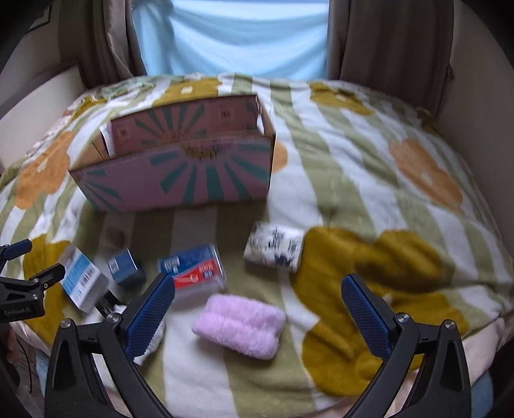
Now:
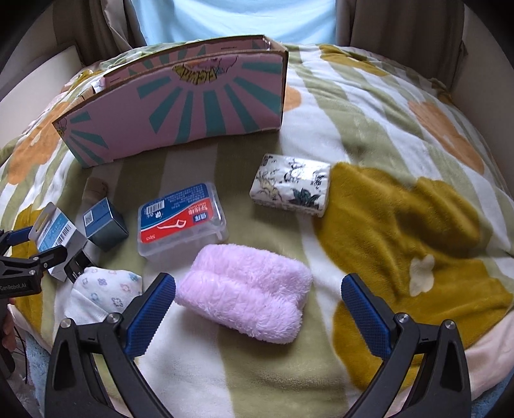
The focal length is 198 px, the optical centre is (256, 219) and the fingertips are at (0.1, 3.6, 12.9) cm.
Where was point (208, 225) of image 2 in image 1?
[214, 280]
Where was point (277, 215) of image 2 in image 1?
[263, 270]
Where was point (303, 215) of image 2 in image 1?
[282, 271]
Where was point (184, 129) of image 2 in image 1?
[189, 194]
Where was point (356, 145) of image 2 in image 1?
[329, 207]
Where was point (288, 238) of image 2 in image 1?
[270, 287]
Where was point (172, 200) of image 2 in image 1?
[184, 258]
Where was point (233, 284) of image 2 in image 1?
[234, 322]
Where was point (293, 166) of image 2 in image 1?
[275, 235]
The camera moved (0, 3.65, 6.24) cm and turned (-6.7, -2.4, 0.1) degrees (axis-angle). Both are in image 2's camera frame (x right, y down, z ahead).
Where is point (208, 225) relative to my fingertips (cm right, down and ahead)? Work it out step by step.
In image 1: (214, 280)
Lens distortion: too large to triangulate
Depth by eye ≈ 14.6 cm
Right of the camera = (x − centre x) × depth ÷ focal length = (208 − 256) × 14.6 ÷ 198 = -3.5 cm
Down from the camera = (y − centre y) × depth ÷ focal length = (225 − 219) × 14.6 ÷ 198 = 0.4 cm
Offset = (right, down, depth) − fingertips = (-3.5, 0.4, 14.6) − (0.1, 3.6, 12.9) = (-3.6, -3.2, 1.7) cm
Between the fingers? no
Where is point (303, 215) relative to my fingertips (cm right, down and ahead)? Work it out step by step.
In image 1: (282, 271)
Lens distortion: small
Corrected for the turn = (282, 271) rotated by (6.7, 2.4, -0.1) degrees = (290, 247)
Disparity in y = 247 − 215 = 32 px
Pixels from centre = 247 − 219 = 28 px
Depth = (focal length × move down − pixels from centre × move ahead) ÷ disparity = (198 × 3.65 − 28 × 6.24) ÷ 32 = (722.7 − 174.72) ÷ 32 = 547.98 ÷ 32 = 17.1 cm
Right of the camera = (x − centre x) × depth ÷ focal length = (303 − 256) × 17.1 ÷ 198 = 4.1 cm
Down from the camera = (y − centre y) × depth ÷ focal length = (215 − 219) × 17.1 ÷ 198 = -0.3 cm
Offset = (right, down, depth) − fingertips = (4.1, -0.3, 17.1) − (0.1, 3.6, 12.9) = (4.0, -3.9, 4.2) cm
Between the fingers? no
